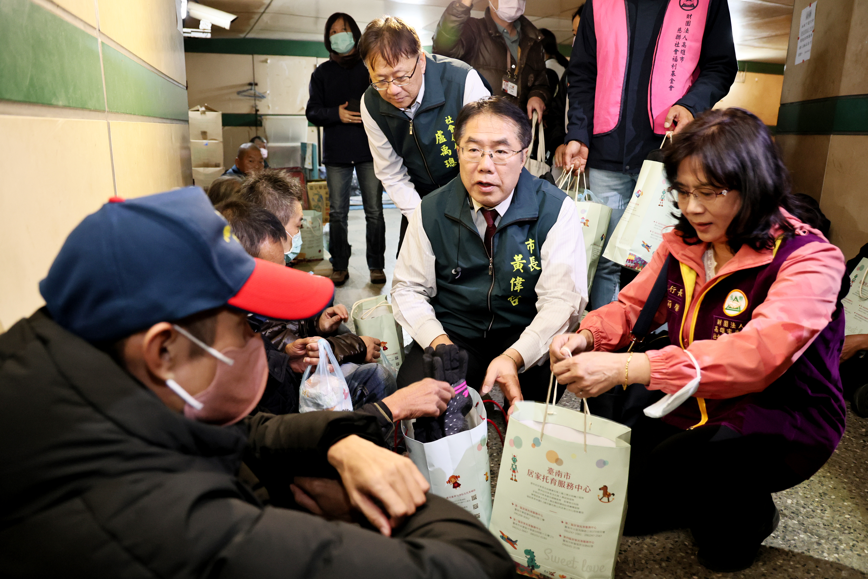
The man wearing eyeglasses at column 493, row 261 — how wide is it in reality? 47 centimetres
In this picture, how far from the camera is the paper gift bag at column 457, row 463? 130 centimetres
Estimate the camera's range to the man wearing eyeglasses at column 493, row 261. 179 centimetres
